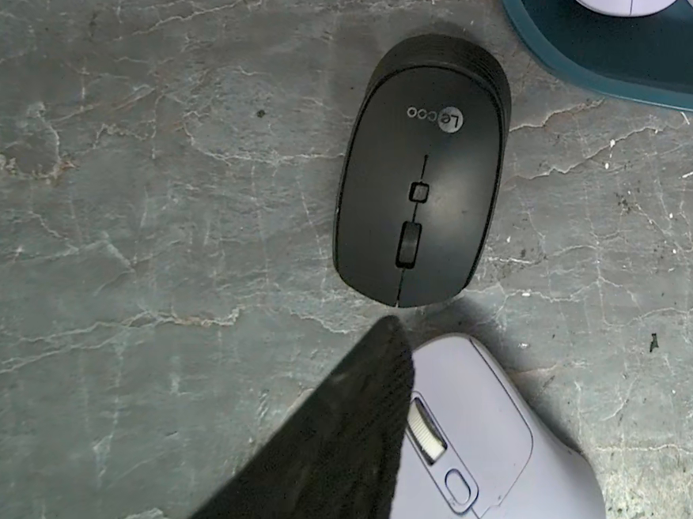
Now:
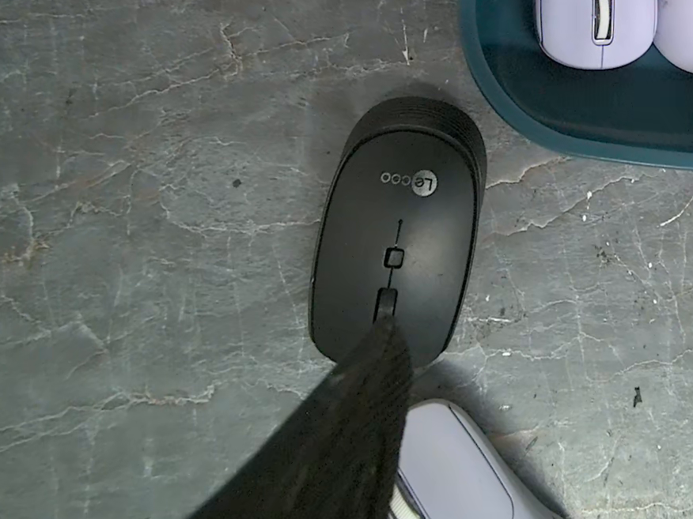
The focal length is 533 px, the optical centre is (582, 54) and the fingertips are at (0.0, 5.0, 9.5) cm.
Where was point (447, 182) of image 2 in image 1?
[473, 119]
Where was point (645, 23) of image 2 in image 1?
out of view
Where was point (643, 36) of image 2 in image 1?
out of view
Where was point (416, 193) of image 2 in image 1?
[442, 130]
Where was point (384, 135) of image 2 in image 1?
[411, 70]
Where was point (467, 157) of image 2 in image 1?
[493, 96]
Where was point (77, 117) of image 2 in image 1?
[101, 39]
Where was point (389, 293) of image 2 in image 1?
[413, 227]
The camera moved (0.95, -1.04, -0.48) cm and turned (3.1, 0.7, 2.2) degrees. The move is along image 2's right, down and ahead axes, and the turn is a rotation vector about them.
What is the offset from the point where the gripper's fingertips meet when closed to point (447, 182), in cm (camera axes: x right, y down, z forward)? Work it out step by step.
In image 1: (473, 119)
Lens distortion: small, but non-square pixels can throw off triangulation
Depth: about 20.8 cm
Right of the camera: about -5.3 cm
Down from the camera: about 4.7 cm
From the fingertips = (right, down, depth) - fingertips = (-5.3, 4.7, 20.8) - (0.0, 5.0, 9.5) = (-5.3, -0.3, 11.3) cm
Between the fingers? no
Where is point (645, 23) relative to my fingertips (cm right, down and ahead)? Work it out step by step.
In image 1: out of view, so can't triangulate
Depth: about 24.5 cm
Right of the camera = (x - centre x) * depth / focal length = (645 - 582) * 24.5 / 533 = 2.9 cm
Down from the camera = (y - centre y) * depth / focal length = (23 - 54) * 24.5 / 533 = -1.4 cm
From the fingertips = (right, down, depth) - fingertips = (2.9, -1.4, 24.5) - (0.0, 5.0, 9.5) = (2.9, -6.4, 15.0) cm
Between the fingers? no
